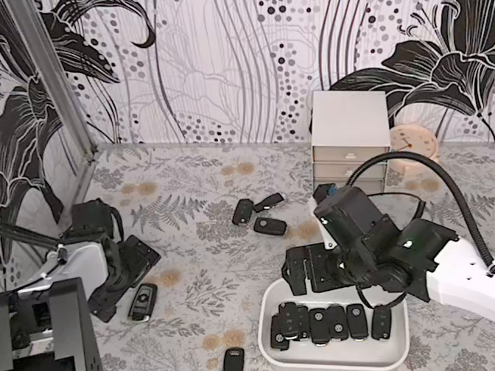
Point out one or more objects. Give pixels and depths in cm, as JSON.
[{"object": "black key near tray", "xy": [283, 322], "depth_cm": 93.2}, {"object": "black key front", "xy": [320, 320], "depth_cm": 94.2}, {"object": "black key", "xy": [302, 311], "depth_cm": 95.5}, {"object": "black upright key", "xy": [234, 358], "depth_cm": 90.4}]
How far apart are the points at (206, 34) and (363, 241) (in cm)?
62.7
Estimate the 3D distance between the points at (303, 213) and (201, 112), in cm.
33.0
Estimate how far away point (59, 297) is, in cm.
50.7
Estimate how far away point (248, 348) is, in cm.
92.6
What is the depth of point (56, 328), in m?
0.499
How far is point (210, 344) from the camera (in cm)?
93.7
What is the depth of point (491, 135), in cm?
125.5
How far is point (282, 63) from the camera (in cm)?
111.4
